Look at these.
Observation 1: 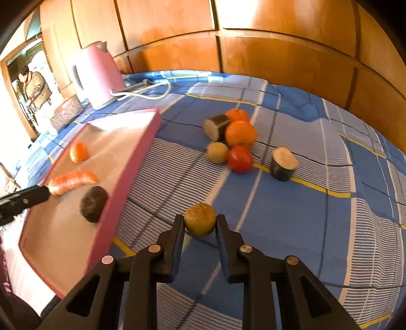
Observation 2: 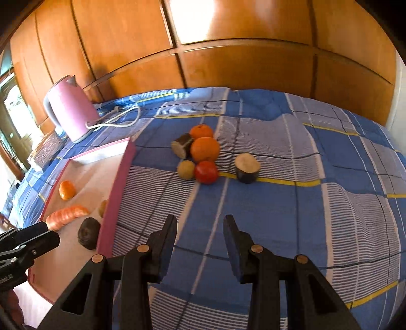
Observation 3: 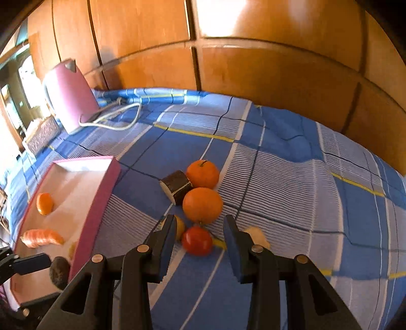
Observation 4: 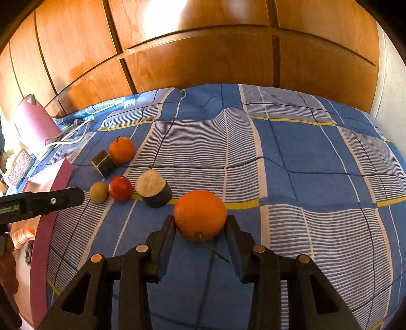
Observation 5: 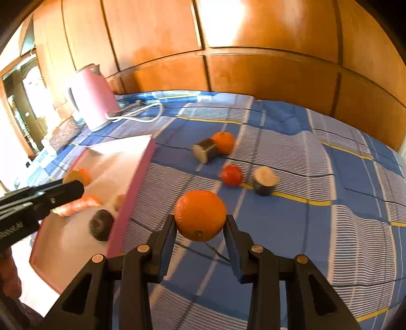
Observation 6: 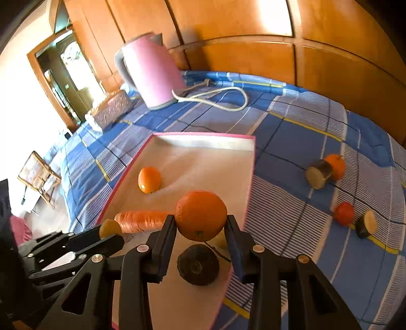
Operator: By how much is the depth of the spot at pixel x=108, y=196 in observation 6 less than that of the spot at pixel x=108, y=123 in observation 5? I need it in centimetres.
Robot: 20.0 cm
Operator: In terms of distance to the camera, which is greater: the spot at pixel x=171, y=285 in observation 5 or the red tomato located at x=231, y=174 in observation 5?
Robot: The red tomato located at x=231, y=174 in observation 5
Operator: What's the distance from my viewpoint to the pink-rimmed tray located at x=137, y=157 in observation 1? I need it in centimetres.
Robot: 18.8 cm
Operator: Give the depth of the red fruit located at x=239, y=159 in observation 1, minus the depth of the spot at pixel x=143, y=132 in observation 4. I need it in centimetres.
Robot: -8.8 cm
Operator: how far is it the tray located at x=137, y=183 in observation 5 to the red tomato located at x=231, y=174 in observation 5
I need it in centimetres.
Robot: 13.7 cm
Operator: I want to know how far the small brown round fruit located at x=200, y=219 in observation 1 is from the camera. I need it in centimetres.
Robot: 11.1 cm
